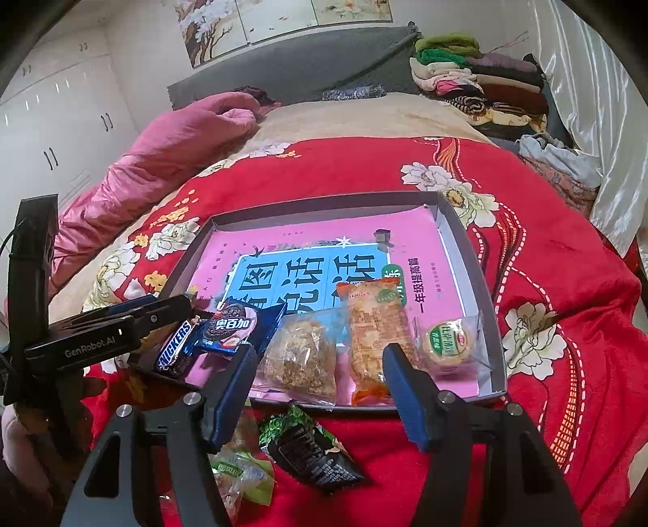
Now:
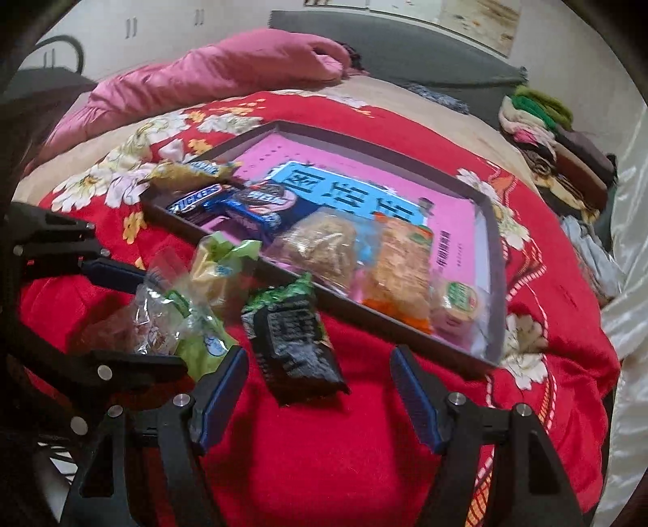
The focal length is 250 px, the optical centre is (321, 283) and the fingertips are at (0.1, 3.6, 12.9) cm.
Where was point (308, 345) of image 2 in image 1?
[320, 459]
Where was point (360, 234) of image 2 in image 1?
[328, 324]
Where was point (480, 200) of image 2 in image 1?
[433, 199]
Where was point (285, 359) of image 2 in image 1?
[307, 475]
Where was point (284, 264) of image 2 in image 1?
[272, 394]
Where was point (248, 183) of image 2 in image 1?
[212, 303]
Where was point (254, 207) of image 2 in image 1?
[225, 341]
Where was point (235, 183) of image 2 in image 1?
[200, 312]
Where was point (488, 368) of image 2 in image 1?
[496, 400]
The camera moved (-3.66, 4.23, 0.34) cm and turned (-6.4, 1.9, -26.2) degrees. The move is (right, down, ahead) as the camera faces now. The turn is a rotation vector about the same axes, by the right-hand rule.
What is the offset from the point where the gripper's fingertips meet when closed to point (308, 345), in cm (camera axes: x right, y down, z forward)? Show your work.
In image 1: (320, 459)
Lens distortion: too large to triangulate
Depth by eye ~ 11.5 cm
Right of the camera = (x - centre x) * depth / focal length = (308 - 321) * 11.5 / 250 = -0.6 cm
Down from the camera = (y - centre y) * depth / focal length = (345 - 283) * 11.5 / 250 = 2.9 cm
From the fingertips = (right, down, depth) - fingertips = (-0.6, 2.9, 11.5) - (0.1, 3.6, 12.9) = (-0.7, -0.7, -1.4) cm
Would the fingertips close on that exact spot? maybe
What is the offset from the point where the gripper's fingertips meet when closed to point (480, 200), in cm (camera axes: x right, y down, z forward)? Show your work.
In image 1: (433, 199)
Lens distortion: too large to triangulate
Depth by eye ~ 24.3 cm
Right of the camera ~ 19.1 cm
Down from the camera ~ -10.1 cm
From the fingertips = (right, down, depth) - fingertips = (19.1, -10.1, 24.3) - (0.1, 3.6, 12.9) = (19.0, -13.7, 11.4) cm
Would the fingertips close on that exact spot? no
